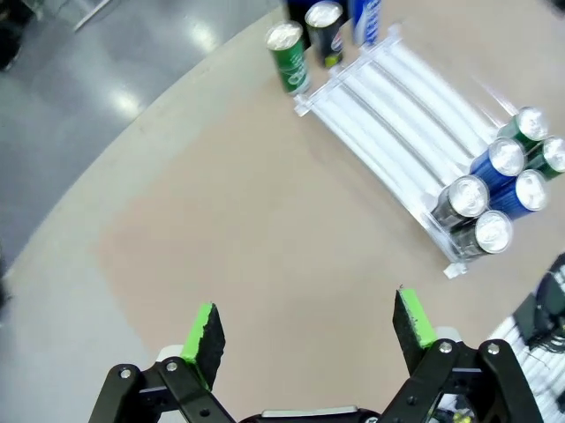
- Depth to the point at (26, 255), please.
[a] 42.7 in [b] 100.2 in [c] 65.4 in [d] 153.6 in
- [c]
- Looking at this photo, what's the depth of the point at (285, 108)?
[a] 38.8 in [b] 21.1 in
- [b]
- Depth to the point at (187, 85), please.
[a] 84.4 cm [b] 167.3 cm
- [b]
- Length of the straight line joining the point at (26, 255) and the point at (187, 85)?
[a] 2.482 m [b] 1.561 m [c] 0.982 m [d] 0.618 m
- [b]
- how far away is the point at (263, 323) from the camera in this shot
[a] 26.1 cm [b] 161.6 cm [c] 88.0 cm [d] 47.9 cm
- [d]
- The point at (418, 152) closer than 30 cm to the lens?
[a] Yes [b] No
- [b]
